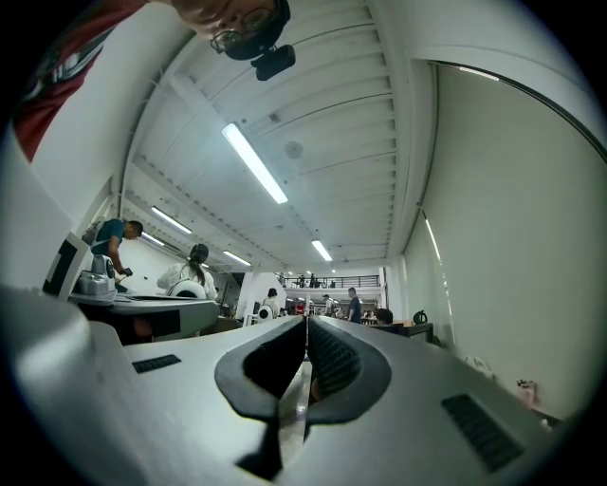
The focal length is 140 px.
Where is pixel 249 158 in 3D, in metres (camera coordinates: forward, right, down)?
(1.494, -0.686, -1.028)

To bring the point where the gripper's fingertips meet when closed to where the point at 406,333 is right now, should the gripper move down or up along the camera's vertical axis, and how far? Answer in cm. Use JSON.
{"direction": "down", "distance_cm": 32.7}

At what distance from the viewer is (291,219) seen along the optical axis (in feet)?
9.93

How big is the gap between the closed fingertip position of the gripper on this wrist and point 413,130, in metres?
1.97

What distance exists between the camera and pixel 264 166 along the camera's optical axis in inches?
62.87

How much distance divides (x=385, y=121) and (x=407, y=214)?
1580 millimetres

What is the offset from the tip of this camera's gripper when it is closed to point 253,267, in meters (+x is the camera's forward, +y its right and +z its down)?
(5.036, -2.003, 0.838)

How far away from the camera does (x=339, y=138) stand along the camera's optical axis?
159.5 centimetres

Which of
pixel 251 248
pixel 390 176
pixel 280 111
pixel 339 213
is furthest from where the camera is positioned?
pixel 251 248

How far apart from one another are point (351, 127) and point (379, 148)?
505mm

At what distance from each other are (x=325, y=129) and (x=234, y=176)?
167.2 centimetres

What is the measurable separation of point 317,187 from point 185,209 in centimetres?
344.8

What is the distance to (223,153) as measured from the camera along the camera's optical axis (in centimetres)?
180.7

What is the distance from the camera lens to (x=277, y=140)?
166.8cm

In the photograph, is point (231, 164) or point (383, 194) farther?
point (383, 194)

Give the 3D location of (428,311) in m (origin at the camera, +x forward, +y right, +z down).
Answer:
(1.746, 1.946, 1.096)

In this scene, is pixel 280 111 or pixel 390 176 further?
pixel 390 176

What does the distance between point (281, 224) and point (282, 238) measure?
0.70m

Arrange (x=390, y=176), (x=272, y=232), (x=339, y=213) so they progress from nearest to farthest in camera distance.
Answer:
(x=390, y=176)
(x=339, y=213)
(x=272, y=232)

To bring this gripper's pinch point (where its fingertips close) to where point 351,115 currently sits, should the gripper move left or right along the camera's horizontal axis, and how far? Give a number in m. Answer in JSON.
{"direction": "right", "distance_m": 0.533}

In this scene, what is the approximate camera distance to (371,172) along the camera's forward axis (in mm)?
1989

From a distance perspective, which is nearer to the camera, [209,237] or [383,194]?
[383,194]

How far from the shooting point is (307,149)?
1.78 m

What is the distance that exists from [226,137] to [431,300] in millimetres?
3511

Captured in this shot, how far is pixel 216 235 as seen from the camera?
4.17 metres

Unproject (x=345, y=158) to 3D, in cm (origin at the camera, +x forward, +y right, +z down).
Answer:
(185.7, 56.2, -123.1)

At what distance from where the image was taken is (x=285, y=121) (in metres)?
1.45
